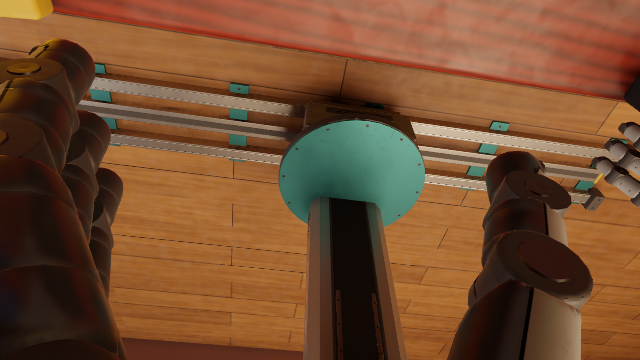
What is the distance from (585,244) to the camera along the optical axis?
1.669 metres

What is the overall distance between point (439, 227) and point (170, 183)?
110.0cm

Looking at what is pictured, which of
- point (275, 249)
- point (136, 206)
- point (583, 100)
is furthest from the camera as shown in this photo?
point (275, 249)

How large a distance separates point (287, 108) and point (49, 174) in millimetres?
1166

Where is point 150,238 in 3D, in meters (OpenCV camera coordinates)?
(-0.732, 0.253, 1.645)

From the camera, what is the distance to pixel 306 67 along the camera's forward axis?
3.824 ft

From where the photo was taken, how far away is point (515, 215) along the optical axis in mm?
106

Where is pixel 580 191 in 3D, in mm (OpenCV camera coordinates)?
(989, 44, 1446)

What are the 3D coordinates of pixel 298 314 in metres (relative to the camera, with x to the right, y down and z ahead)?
(-0.114, 0.711, 2.012)

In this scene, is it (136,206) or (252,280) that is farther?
(252,280)

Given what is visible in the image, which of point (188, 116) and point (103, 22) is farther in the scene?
point (188, 116)

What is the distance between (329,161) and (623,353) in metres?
2.408

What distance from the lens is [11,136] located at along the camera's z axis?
68mm

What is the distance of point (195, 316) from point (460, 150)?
5.185 feet

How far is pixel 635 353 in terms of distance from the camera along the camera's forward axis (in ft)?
7.459

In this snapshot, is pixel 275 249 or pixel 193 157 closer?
pixel 193 157

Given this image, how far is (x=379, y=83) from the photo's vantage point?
47.18 inches

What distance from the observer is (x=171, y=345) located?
7.101 feet

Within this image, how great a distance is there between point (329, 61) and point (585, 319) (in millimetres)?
1991

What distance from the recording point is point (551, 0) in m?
0.358

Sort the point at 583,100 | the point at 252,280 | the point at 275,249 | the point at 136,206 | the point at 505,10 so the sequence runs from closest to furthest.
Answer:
the point at 505,10, the point at 583,100, the point at 136,206, the point at 275,249, the point at 252,280

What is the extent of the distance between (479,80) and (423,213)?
580 mm

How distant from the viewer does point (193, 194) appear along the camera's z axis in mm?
1487
